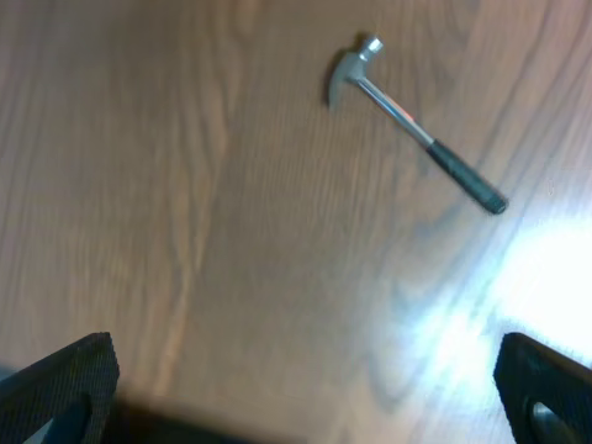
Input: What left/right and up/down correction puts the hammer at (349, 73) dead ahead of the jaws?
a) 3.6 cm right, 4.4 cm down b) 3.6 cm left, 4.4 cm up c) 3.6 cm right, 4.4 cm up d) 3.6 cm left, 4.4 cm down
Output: c
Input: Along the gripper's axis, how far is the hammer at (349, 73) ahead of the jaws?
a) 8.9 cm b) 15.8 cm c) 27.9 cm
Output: c
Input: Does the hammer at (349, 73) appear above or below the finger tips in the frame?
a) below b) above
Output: b
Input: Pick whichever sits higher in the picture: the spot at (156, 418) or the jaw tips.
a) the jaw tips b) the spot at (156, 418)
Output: a
